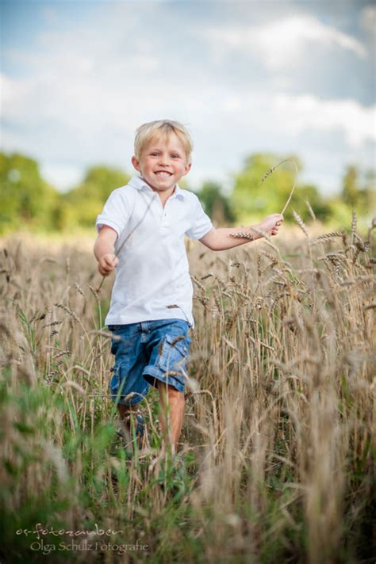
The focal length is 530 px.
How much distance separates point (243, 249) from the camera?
12.6ft

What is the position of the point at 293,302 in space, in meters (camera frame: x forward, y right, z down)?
(2.19, 0.44, 0.09)

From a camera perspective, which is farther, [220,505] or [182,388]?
[182,388]

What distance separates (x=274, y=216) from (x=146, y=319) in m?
0.88

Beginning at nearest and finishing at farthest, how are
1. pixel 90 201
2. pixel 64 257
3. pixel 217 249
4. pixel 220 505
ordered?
pixel 220 505
pixel 217 249
pixel 64 257
pixel 90 201

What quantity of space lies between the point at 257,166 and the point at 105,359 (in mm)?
51737

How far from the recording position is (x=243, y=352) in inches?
99.9

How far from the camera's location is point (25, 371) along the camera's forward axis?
1699 millimetres

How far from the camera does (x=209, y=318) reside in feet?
10.3

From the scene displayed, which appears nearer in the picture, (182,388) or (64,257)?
(182,388)

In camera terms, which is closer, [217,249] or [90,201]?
[217,249]

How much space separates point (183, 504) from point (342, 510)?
56 centimetres

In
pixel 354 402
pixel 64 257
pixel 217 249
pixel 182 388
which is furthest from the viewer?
pixel 64 257

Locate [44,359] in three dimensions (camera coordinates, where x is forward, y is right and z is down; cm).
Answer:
(294, -80, 43)

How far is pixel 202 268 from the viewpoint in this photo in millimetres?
4180

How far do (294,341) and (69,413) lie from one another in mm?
1132

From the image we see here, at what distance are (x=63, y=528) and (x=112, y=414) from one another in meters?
0.51

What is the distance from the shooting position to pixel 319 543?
4.88 ft

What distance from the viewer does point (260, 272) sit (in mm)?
2814

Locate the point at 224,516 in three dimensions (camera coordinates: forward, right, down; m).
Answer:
(1.61, 0.11, 0.71)

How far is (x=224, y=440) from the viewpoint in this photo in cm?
230

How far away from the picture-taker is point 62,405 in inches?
86.1

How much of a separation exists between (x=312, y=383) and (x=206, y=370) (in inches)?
48.3
